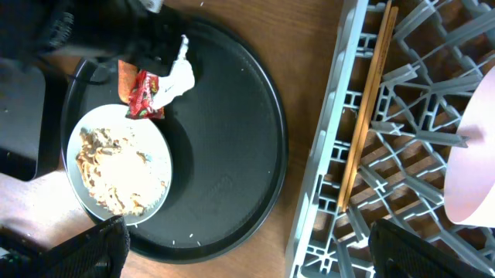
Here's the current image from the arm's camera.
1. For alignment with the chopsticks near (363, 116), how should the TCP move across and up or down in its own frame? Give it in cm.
Move 13.8 centimetres right and 2.7 centimetres down.
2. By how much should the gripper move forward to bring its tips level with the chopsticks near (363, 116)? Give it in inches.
Still 8.2 inches.
